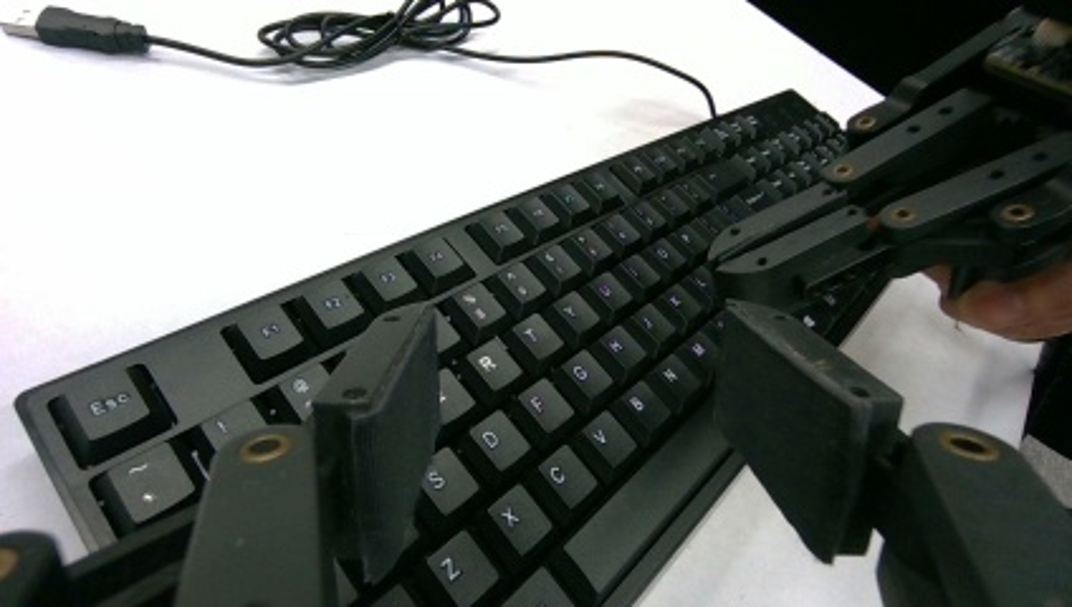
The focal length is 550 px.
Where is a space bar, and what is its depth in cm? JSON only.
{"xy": [597, 557], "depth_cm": 14.3}
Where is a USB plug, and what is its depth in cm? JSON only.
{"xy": [64, 29], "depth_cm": 21.0}
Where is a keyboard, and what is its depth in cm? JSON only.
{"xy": [582, 469], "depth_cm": 15.5}
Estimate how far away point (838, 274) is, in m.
0.148
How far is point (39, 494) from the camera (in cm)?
12.8
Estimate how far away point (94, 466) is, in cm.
12.0
